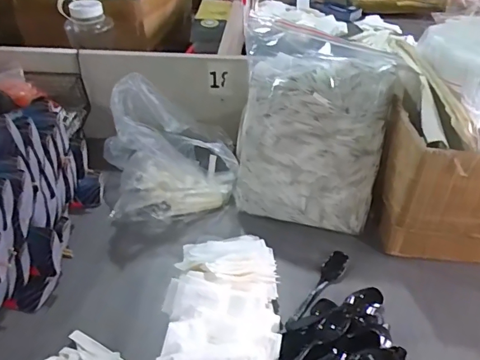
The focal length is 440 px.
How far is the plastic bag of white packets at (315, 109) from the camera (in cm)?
73.4
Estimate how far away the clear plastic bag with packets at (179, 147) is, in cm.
78.7
